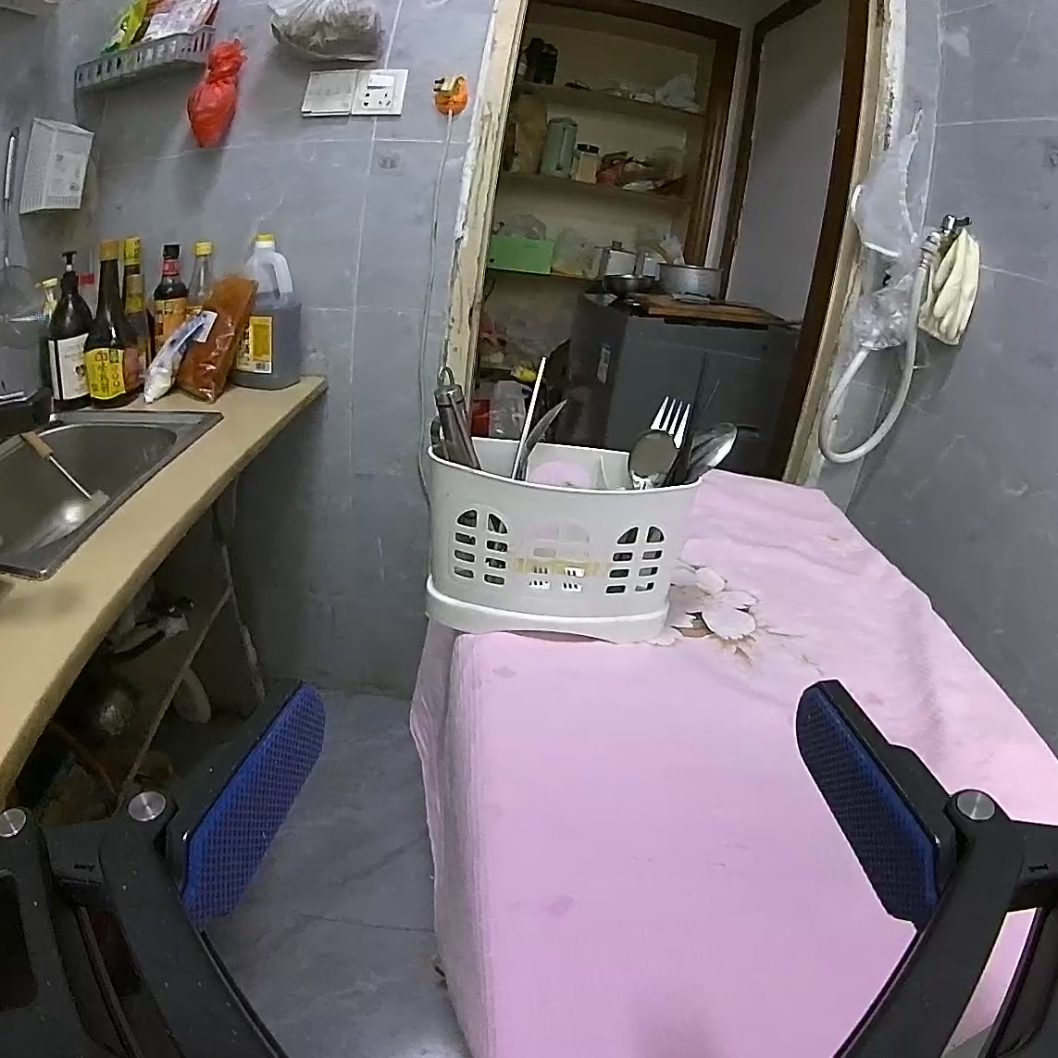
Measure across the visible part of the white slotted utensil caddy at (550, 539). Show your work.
True span ≈ 17.4 cm
Endpoints: (432, 531), (680, 549)
Apparent span = √((680 − 432)² + (549 − 531)²) = 249 px
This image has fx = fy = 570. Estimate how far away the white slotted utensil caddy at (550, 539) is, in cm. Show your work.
Depth = focal length × true span ÷ apparent span = 570 × 17.4 ÷ 249 = 39.8 cm
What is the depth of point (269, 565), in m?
1.052
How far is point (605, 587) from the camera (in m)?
0.394
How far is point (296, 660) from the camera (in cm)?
116.5
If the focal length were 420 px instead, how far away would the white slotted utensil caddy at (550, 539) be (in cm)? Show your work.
Depth = focal length × true span ÷ apparent span = 420 × 17.4 ÷ 249 = 29.3 cm
